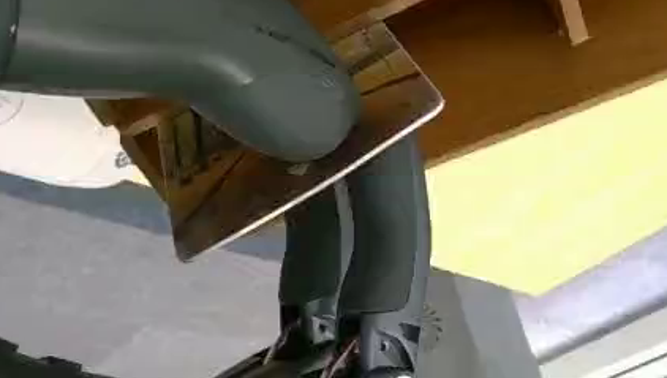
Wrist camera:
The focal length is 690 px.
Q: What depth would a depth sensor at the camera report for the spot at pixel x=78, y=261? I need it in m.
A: 1.733 m
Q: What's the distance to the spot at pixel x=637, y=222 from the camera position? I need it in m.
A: 0.524 m
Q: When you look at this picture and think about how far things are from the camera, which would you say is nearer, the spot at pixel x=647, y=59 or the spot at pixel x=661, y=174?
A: The spot at pixel x=647, y=59
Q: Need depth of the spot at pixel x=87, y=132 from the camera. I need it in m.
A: 0.286 m
